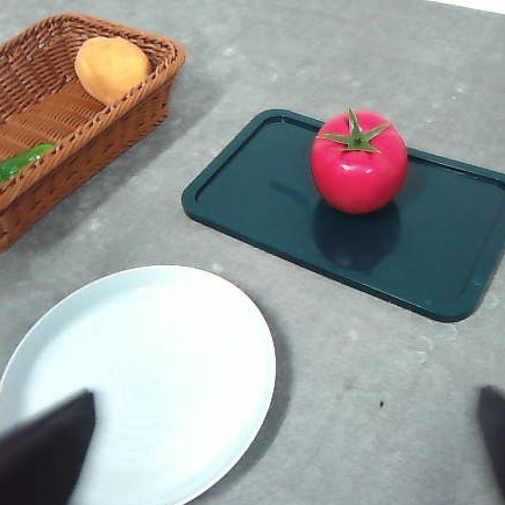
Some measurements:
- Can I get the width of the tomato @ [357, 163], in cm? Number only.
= 7.5
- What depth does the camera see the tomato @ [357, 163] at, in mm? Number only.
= 396
